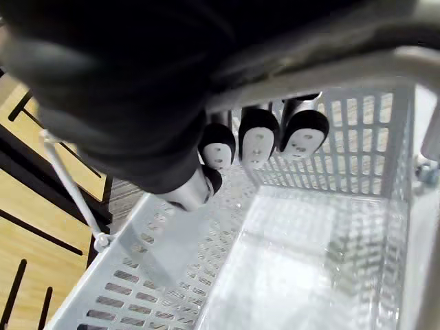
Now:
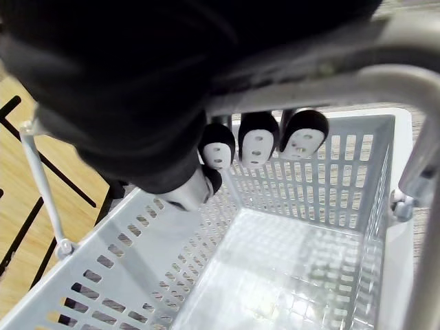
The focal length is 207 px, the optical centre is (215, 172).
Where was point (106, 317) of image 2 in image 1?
out of view
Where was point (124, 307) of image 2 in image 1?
out of view
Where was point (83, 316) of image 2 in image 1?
out of view
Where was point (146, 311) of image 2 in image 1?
out of view
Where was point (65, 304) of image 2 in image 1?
out of view
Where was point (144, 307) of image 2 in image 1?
out of view
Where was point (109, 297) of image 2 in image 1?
out of view
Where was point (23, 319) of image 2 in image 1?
out of view
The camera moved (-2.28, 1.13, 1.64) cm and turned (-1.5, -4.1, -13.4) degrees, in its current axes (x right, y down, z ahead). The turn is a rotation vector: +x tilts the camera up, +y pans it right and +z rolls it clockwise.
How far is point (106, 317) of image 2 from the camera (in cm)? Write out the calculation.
In image 1: out of view, so can't triangulate
Depth ≈ 21.7 cm
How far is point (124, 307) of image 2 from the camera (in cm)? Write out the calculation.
In image 1: out of view, so can't triangulate
Depth ≈ 22.8 cm
